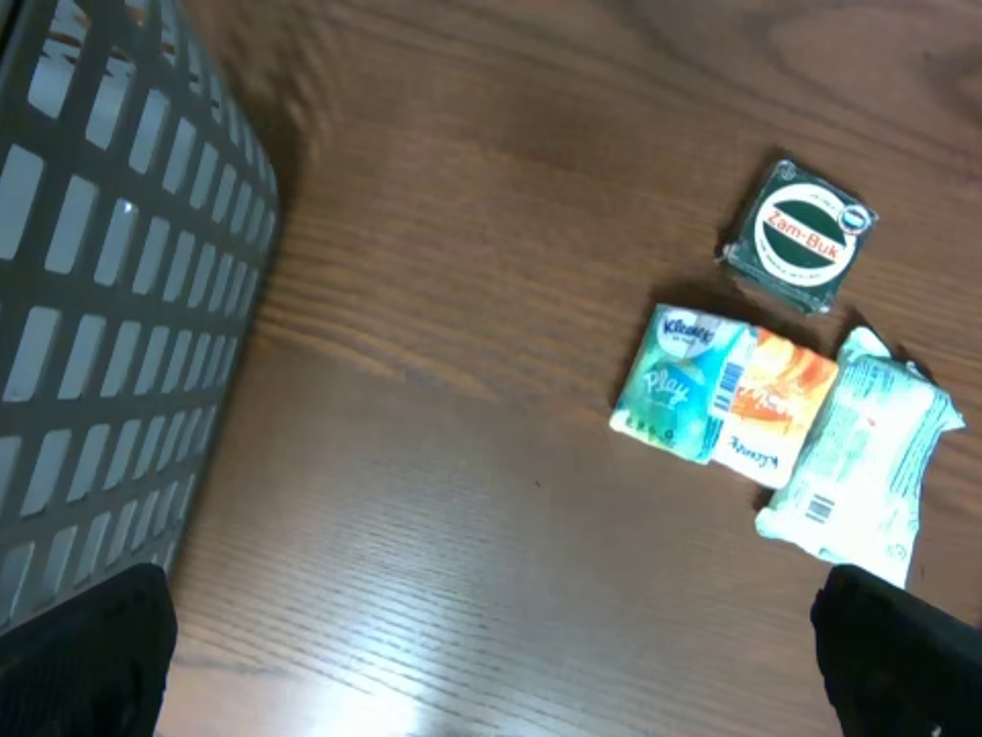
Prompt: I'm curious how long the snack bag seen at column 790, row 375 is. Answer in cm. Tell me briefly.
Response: Around 7.4 centimeters, longest side.

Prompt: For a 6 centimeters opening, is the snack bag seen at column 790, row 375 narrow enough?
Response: Yes

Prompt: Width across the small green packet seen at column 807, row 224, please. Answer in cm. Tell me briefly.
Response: I'd say 6.3 centimeters.

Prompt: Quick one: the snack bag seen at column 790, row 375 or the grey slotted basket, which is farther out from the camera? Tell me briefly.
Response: the snack bag

